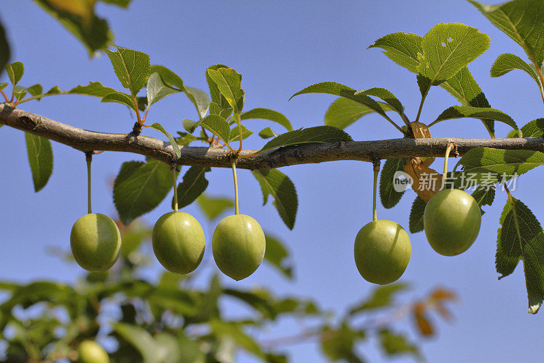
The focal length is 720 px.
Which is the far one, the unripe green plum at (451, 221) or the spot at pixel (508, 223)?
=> the spot at pixel (508, 223)
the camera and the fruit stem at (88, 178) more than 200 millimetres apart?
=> yep
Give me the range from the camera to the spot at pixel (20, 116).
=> 324 millimetres
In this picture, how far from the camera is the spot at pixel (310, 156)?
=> 336 millimetres
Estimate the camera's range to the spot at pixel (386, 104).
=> 346 millimetres
